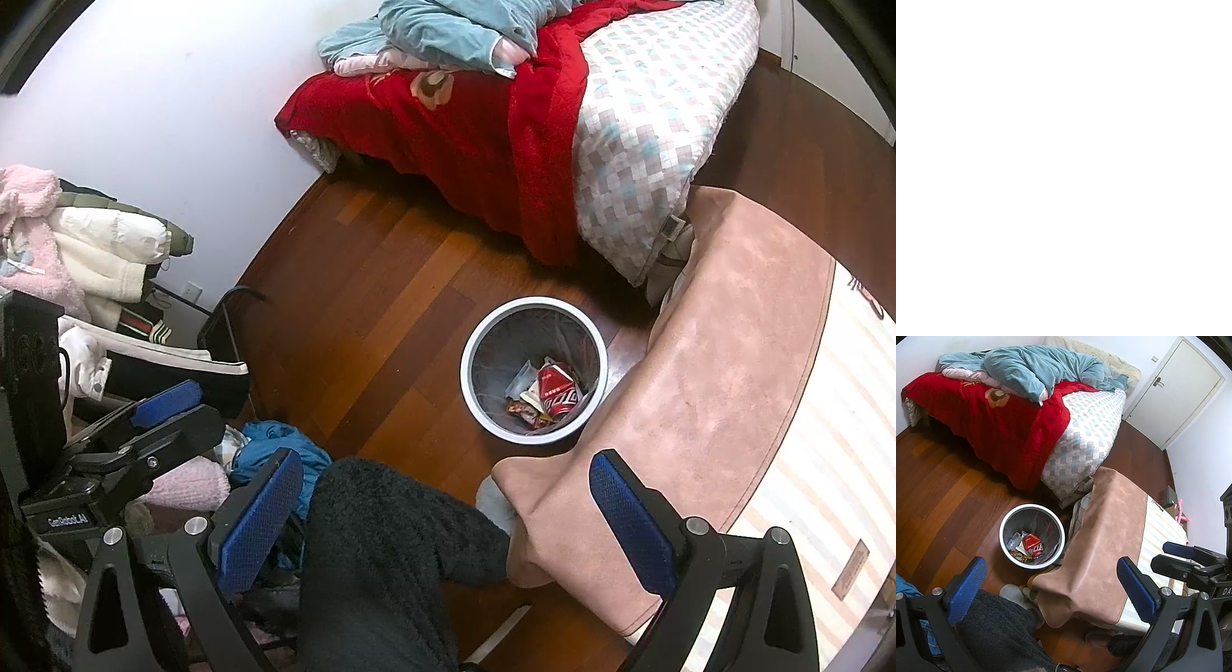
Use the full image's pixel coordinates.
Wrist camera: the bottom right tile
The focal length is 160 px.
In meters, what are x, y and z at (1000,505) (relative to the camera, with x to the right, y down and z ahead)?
(-0.355, 0.008, 0.849)

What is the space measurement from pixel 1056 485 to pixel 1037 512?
0.184m

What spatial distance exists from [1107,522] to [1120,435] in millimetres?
1772

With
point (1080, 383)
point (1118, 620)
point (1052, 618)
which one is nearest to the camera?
point (1118, 620)

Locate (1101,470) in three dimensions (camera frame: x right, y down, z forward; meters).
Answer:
(0.173, -0.151, 0.701)

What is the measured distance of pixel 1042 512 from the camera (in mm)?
634

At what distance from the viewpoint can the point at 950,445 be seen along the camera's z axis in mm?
893

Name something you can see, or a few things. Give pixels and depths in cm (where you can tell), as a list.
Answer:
- can (1033, 545): 67.5 cm
- bin (1008, 550)

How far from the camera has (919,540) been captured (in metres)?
0.563

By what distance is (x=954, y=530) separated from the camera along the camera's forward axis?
0.679m

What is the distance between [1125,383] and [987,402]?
194.0cm

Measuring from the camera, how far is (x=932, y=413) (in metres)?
0.651

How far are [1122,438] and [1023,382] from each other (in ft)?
5.572

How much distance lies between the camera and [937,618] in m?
0.038

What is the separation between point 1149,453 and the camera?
198.4cm

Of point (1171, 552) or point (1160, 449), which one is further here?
point (1160, 449)

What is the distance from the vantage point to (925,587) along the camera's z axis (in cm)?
47.2

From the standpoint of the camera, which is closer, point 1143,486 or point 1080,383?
point 1080,383
